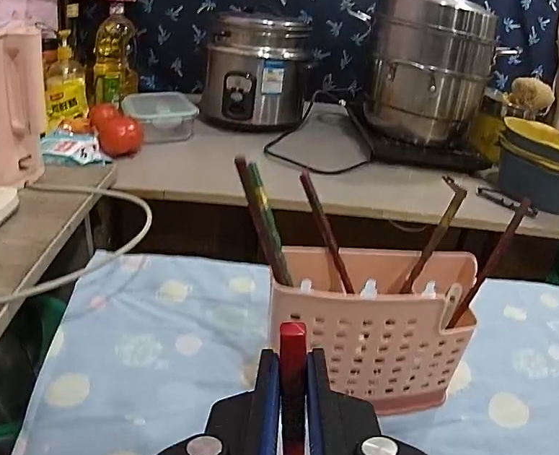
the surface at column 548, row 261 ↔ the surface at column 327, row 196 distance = 24 in.
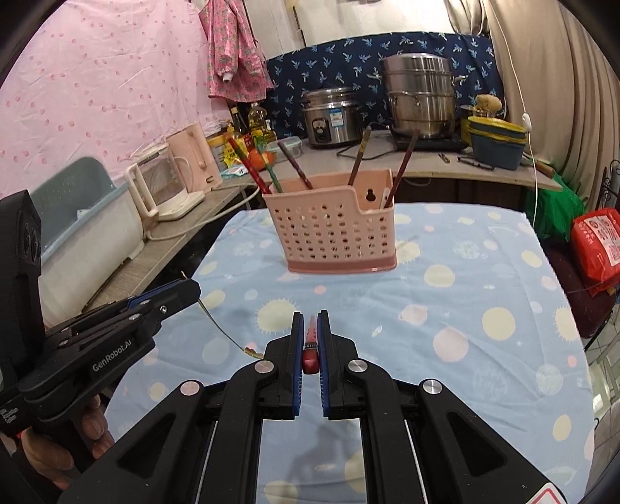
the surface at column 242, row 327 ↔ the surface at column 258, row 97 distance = 46 in.
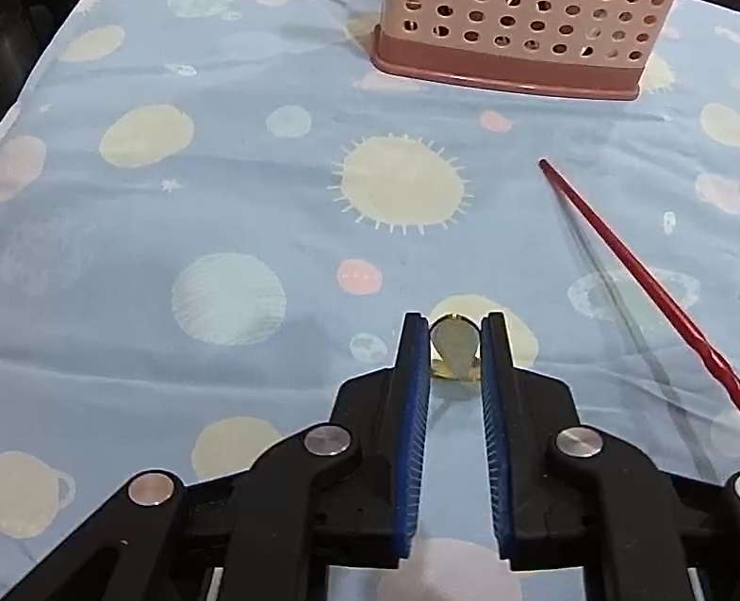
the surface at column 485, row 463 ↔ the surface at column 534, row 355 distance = 2 in.
